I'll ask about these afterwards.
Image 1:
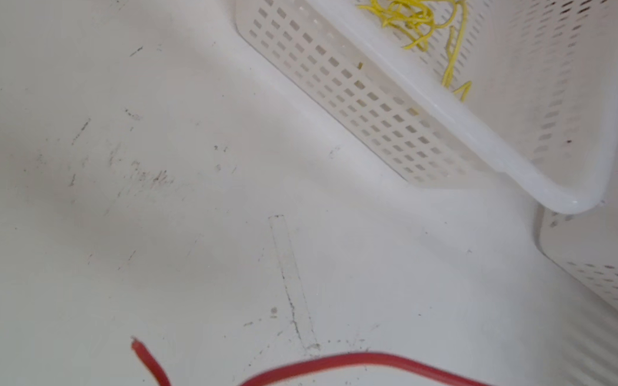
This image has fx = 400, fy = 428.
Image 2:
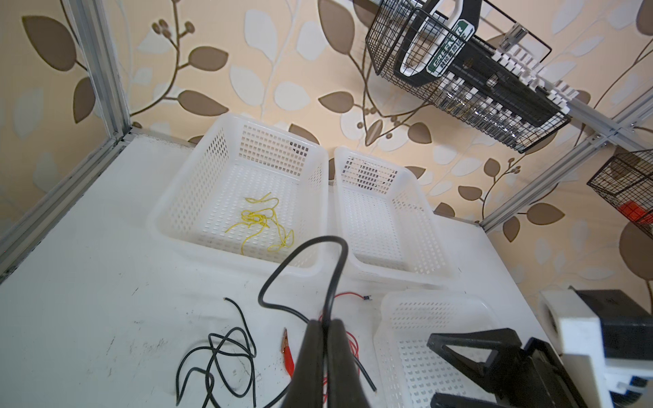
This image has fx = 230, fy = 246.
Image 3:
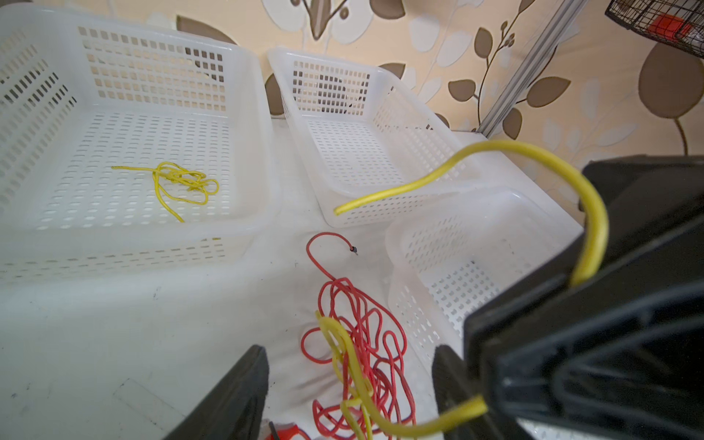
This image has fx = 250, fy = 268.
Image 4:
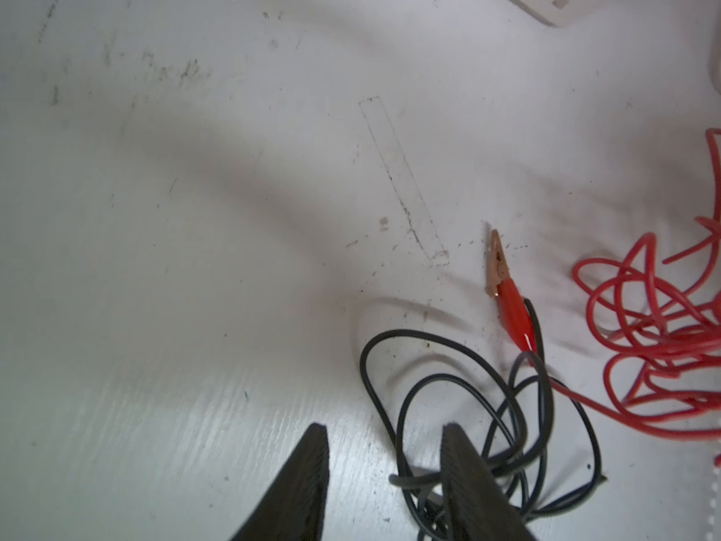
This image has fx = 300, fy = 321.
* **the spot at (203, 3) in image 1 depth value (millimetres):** 288
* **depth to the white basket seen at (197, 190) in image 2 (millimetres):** 427
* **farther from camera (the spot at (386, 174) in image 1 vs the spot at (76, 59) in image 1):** spot at (386, 174) in image 1
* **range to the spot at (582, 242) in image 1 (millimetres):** 345
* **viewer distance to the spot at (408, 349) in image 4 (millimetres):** 153
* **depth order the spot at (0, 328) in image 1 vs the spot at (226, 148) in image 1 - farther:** spot at (226, 148) in image 1
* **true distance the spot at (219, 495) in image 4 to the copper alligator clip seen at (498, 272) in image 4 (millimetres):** 166
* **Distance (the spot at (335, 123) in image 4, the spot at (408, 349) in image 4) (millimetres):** 113
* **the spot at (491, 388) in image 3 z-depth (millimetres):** 53
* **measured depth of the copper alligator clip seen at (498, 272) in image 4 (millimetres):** 157
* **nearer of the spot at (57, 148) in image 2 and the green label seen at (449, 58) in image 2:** green label seen at (449, 58) in image 2
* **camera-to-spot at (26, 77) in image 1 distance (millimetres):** 212
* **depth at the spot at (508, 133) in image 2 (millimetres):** 430
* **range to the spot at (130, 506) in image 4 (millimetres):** 135
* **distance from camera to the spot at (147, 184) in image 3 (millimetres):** 299
